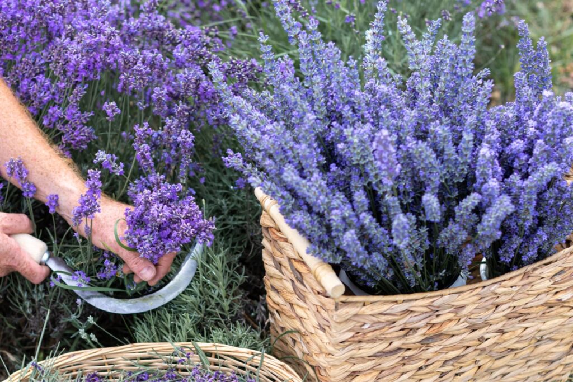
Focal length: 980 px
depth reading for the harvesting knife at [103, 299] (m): 1.4
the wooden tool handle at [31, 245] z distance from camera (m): 1.3
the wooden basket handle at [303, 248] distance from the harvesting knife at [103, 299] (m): 0.4
